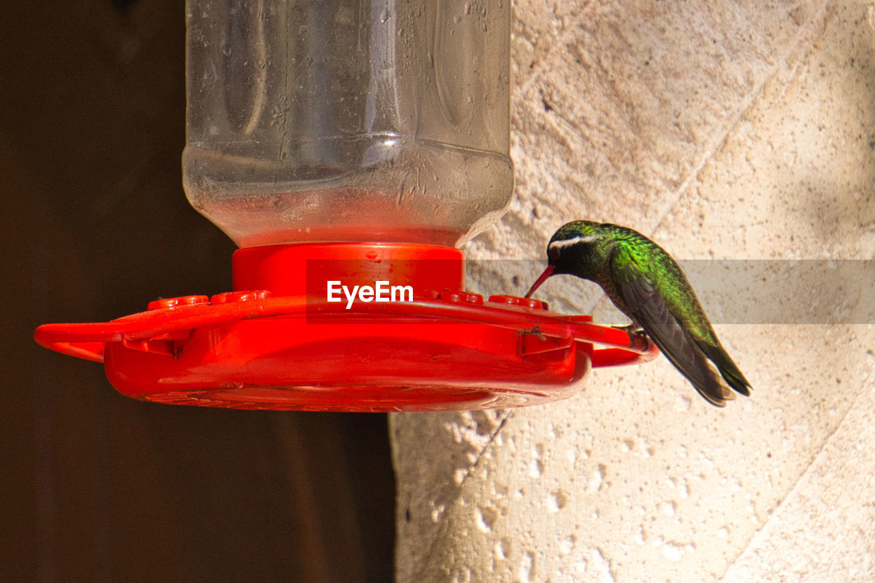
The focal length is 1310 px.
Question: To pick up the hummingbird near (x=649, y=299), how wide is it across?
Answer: 31mm.

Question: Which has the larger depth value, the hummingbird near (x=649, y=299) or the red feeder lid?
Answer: The hummingbird.

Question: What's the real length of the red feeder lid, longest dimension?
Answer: 172mm.

